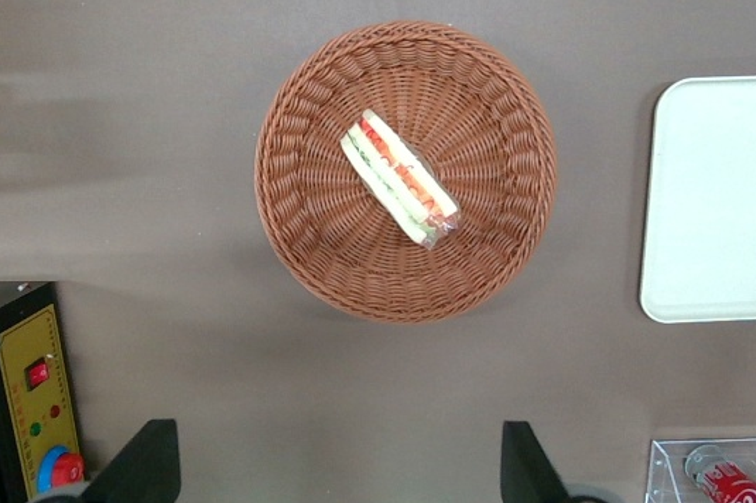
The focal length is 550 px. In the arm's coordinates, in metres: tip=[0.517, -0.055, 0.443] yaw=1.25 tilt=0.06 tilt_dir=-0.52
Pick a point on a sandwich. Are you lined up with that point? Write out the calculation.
Sandwich: pixel (399, 180)
Going straight down, the gripper lands at: (376, 213)
Error right in the picture ≈ 0.022 m
Error up in the picture ≈ 0.043 m
Picture right, in the arm's axes = (cos(yaw), sin(yaw)) = (cos(1.25), sin(1.25)) = (0.315, 0.949)
Picture up, in the arm's axes = (-sin(yaw), cos(yaw)) = (-0.949, 0.315)
Move = error right × picture right + error up × picture up = 0.022 × (0.315, 0.949) + 0.043 × (-0.949, 0.315) = (-0.034, 0.034) m
Goal = tip + move = (0.517, -0.055) + (-0.034, 0.034) = (0.483, -0.021) m
Length of the move = √((-0.034)² + 0.034²) = 0.048 m
Lined up (within 0.02 m)? 0.048 ≥ 0.02, so no
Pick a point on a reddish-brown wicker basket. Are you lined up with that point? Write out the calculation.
Reddish-brown wicker basket: pixel (312, 190)
Going straight down, the gripper lands at: (376, 213)
Error right in the picture ≈ -0.066 m
Error up in the picture ≈ 0.025 m
Picture right, in the arm's axes = (cos(yaw), sin(yaw)) = (cos(1.25), sin(1.25)) = (0.315, 0.949)
Picture up, in the arm's axes = (-sin(yaw), cos(yaw)) = (-0.949, 0.315)
Move = error right × picture right + error up × picture up = -0.066 × (0.315, 0.949) + 0.025 × (-0.949, 0.315) = (-0.045, -0.055) m
Goal = tip + move = (0.517, -0.055) + (-0.045, -0.055) = (0.472, -0.110) m
Length of the move = √((-0.045)² + (-0.055)²) = 0.071 m
Lined up (within 0.02 m)? 0.071 ≥ 0.02, so no
